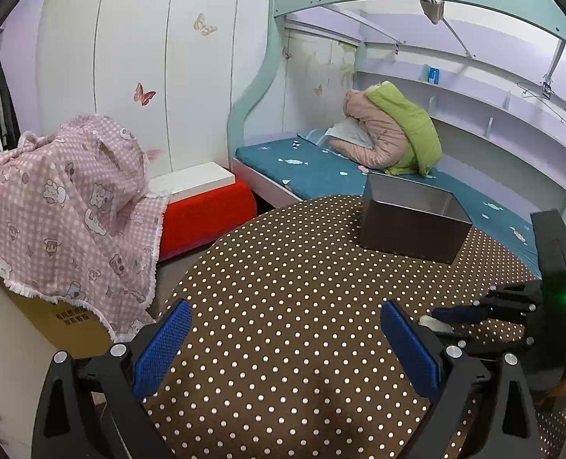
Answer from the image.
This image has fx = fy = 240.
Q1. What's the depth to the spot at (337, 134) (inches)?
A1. About 54.9in.

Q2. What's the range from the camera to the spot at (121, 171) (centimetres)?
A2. Depth: 77.9cm.

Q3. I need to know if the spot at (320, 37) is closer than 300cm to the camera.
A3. yes

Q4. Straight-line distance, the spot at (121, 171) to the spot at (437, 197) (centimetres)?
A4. The distance is about 102.8cm.

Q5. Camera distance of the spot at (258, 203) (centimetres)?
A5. Maybe 149.4cm.

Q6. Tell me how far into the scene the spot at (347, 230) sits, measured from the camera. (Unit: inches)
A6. The depth is 12.4in.

